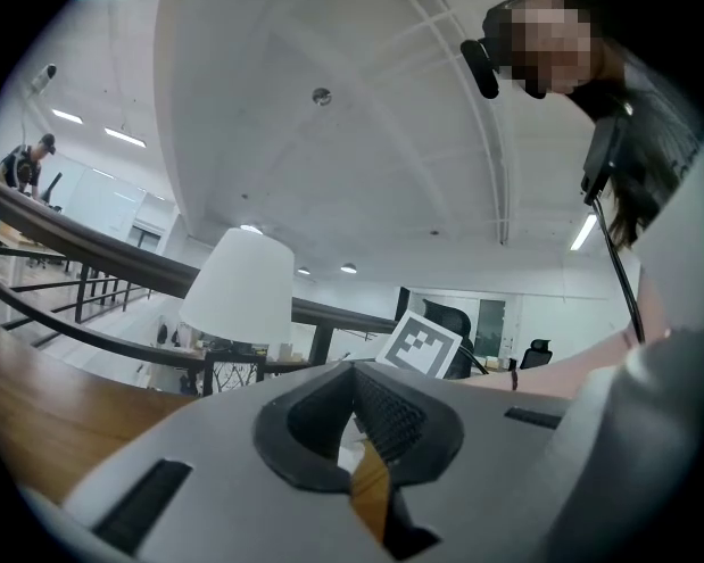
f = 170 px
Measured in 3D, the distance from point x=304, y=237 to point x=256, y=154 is 269 centimeters.
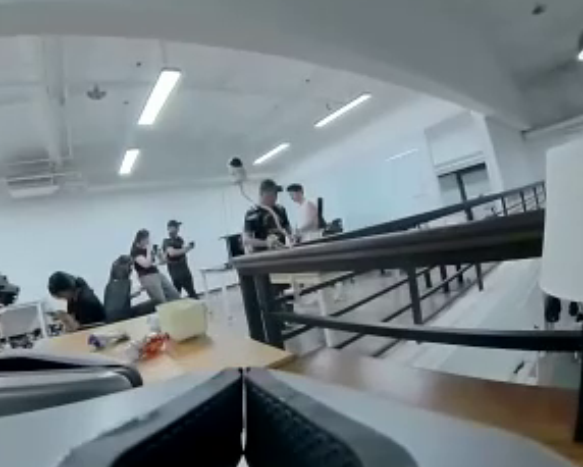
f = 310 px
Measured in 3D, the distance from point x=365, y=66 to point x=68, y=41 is 279 centimeters.
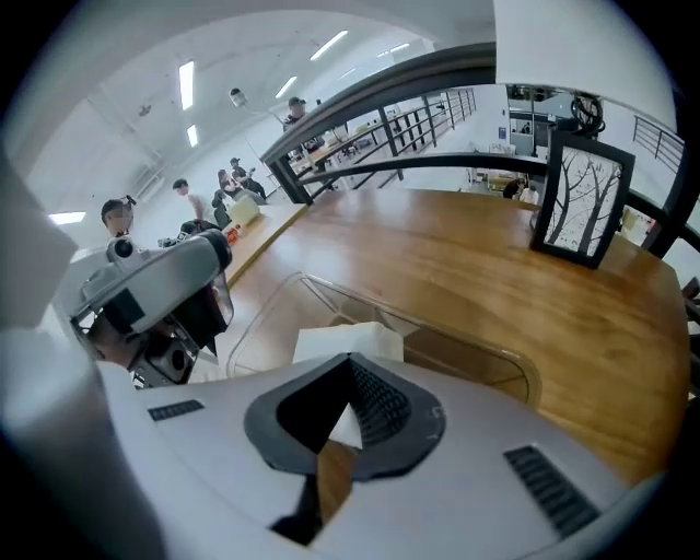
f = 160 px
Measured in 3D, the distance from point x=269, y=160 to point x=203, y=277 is 101 centimeters.
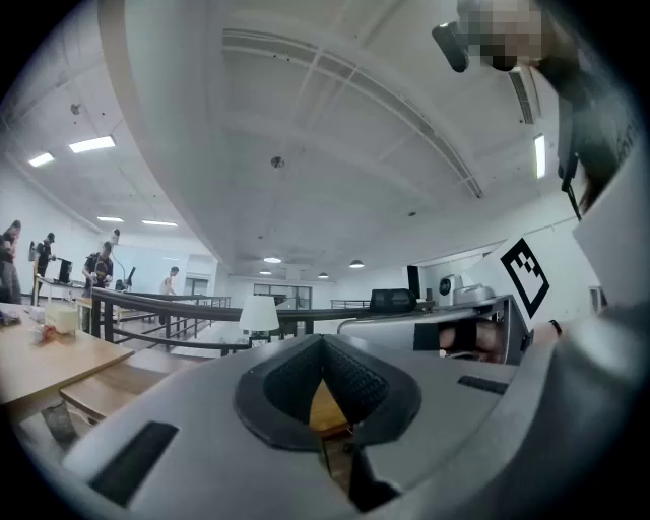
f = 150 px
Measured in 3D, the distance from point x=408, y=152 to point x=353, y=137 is 105 centimeters.
